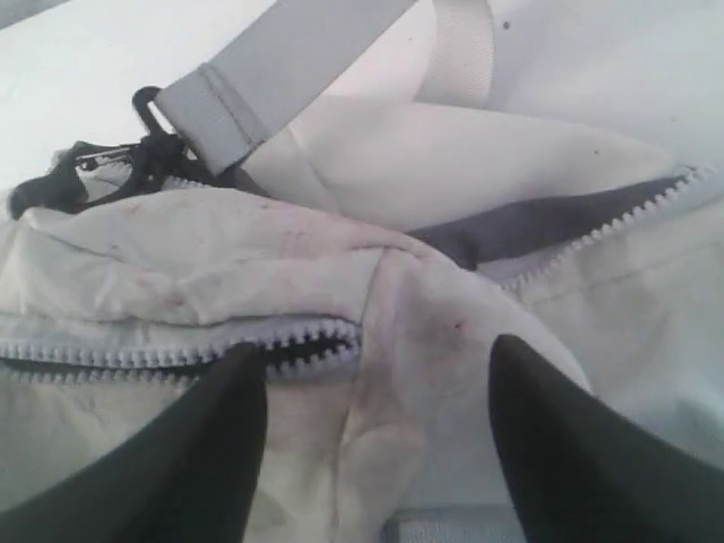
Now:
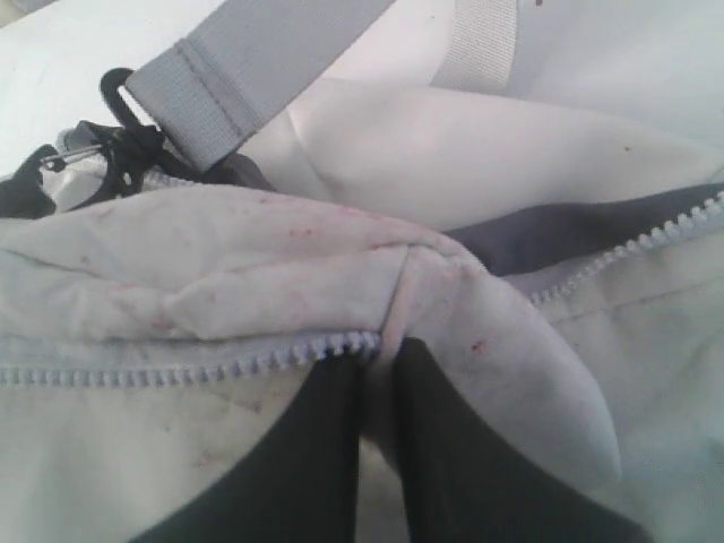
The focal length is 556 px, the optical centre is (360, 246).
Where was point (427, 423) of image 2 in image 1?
on the gripper
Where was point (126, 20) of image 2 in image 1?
[118, 33]
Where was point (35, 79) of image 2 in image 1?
[20, 90]
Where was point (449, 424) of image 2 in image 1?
on the gripper
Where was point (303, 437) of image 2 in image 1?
on the gripper
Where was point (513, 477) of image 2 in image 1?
on the gripper
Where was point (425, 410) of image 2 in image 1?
on the gripper
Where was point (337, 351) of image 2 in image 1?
on the gripper
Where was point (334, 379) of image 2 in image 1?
on the gripper
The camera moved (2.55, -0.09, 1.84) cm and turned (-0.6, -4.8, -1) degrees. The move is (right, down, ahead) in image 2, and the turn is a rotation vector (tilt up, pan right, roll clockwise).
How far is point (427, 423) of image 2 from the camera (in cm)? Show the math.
Match in image 1: it moves with the camera, so can't triangulate
Depth ≈ 8.4 cm
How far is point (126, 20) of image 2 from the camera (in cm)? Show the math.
Match in image 1: (118, 33)
Lens distortion: small
With the camera's turn undone = (118, 33) rotated by (0.6, 4.8, 1) degrees = (174, 29)
Parallax in x = 174 − 126 = 48 px
Pixels from centre = 174 − 360 = -186 px
Depth = (focal length × move right − pixels from centre × move ahead) ÷ parallax = (556 × 2.55 − (-186) × 1.84) ÷ 48 = (1417.8 − (-342.24)) ÷ 48 = 1760.04 ÷ 48 = 36.7 cm
